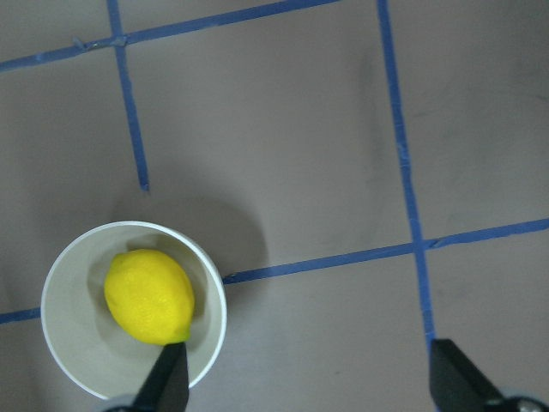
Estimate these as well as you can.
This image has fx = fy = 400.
Q: Suppose you stand behind the camera facing the same way. Which shoulder, left or right, is the lemon closer to?
A: left
Q: Looking at a transparency of this image from the side where it reads correctly, is the lemon to the right or left?
A: left
Q: In a 1x2 grid whose cells are indexed by decreasing x, which cell contains the bowl near column 109, row 364, column 1 or column 0?
A: column 1
